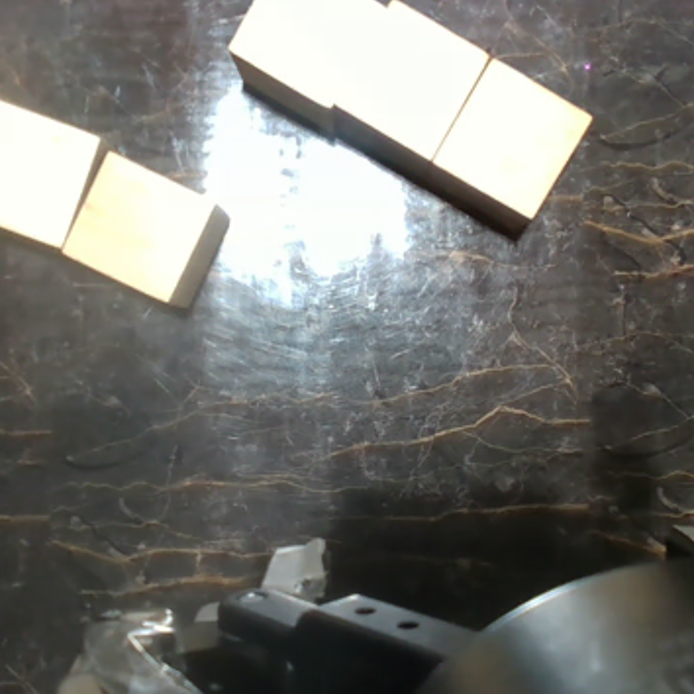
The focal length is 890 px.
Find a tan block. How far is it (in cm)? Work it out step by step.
Position in the image: (149, 230)
Opposite edges: (84, 202), (211, 263)
Size in pixels = √((211 - 84)² + (263 - 202)²) = 141 px
True size ≈ 6.3 cm
Depth = focal length × true size / size in pixels = 890 × 6.3 / 141 = 39.8 cm
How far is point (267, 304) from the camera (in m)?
0.425
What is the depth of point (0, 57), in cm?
42.2
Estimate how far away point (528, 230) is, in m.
0.423
